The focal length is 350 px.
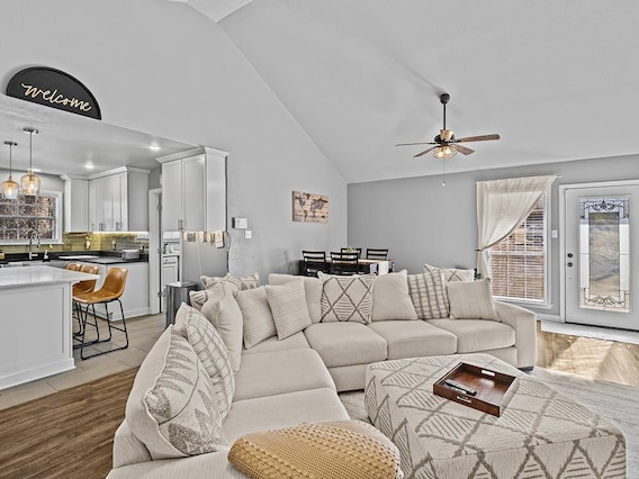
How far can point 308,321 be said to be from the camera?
3.17m

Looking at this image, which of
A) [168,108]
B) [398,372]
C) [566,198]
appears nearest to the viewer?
[398,372]

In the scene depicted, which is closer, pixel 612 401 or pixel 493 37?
pixel 612 401

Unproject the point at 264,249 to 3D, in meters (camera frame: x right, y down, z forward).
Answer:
(-0.82, 0.14, 5.35)

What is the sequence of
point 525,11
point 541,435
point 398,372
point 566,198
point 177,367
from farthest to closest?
point 566,198 > point 525,11 > point 398,372 > point 541,435 > point 177,367

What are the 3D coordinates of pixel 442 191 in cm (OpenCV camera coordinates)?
(218, -84, 617)

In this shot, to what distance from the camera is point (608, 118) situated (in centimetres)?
419

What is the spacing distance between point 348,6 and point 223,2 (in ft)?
4.50

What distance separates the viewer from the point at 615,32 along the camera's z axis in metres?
3.22

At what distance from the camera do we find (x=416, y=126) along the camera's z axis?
5.16m

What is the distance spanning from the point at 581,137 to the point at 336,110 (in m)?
3.34

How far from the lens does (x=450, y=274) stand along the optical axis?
372cm

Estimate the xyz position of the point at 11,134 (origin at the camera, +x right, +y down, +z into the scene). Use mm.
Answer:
(-3280, -1123, 3874)

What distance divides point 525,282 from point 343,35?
14.8ft

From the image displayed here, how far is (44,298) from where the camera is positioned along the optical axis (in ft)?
11.0

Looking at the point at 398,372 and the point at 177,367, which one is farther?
the point at 398,372

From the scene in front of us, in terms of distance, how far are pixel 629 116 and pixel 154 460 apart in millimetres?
5568

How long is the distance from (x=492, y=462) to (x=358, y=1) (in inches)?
160

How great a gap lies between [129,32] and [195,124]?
1065mm

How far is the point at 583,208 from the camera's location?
500cm

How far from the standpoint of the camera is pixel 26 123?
3.50m

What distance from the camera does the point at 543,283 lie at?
5338 millimetres

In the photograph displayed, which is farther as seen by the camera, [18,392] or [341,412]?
[18,392]
